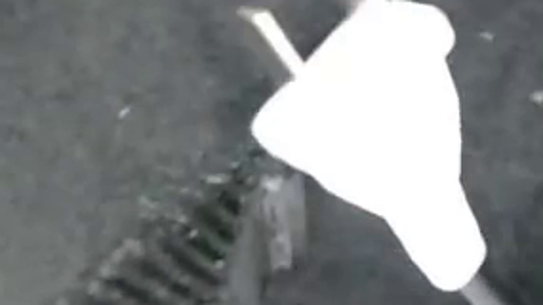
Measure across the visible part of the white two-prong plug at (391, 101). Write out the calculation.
Actual span ≈ 2.6 cm
Edges: (322, 186), (452, 27)
Span in pixels = √((452 − 322)² + (186 − 27)²) = 205 px
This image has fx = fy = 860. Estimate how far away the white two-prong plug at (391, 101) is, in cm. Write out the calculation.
Distance from the camera = focal length × actual span ÷ span in pixels = 860 × 2.6 ÷ 205 = 10.9 cm
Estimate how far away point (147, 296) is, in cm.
9.3
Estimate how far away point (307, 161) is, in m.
0.109
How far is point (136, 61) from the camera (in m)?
0.109
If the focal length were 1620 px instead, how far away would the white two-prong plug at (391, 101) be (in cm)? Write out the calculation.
Distance from the camera = focal length × actual span ÷ span in pixels = 1620 × 2.6 ÷ 205 = 20.5 cm
